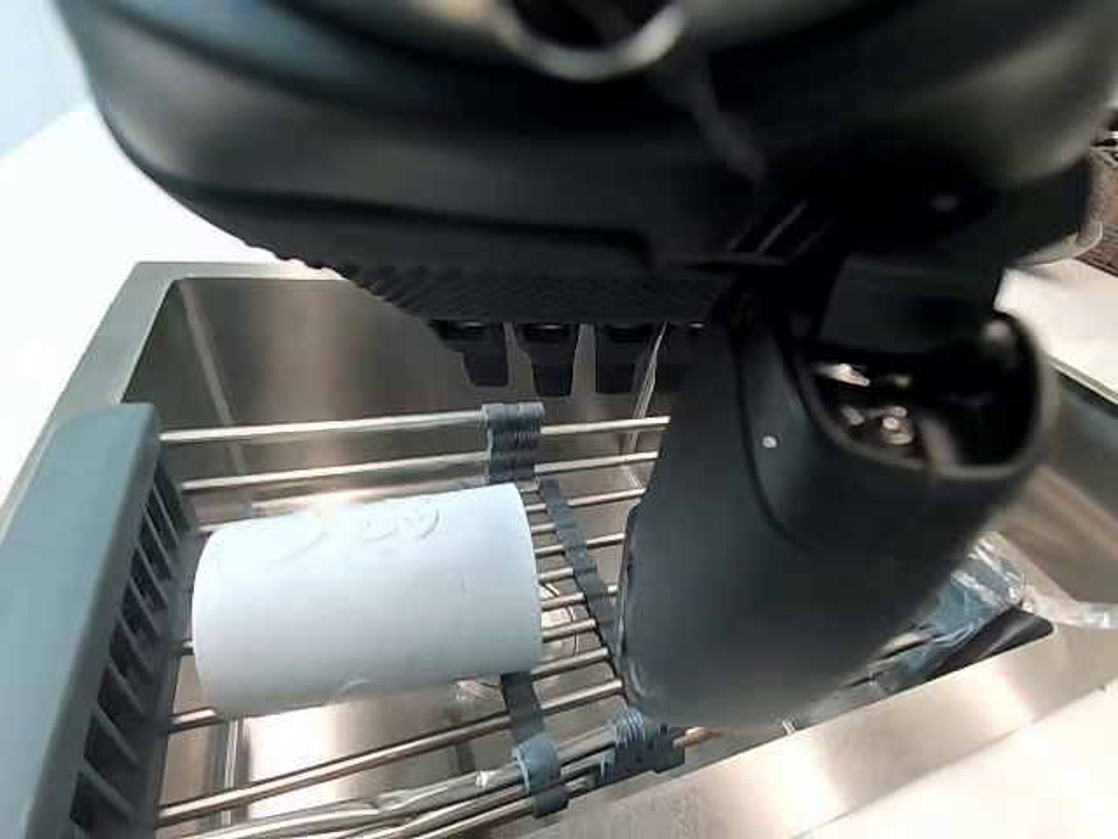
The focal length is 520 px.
[request] Is the width of the cup above 3.4 centimeters? Reply YES or NO.
[reply] YES
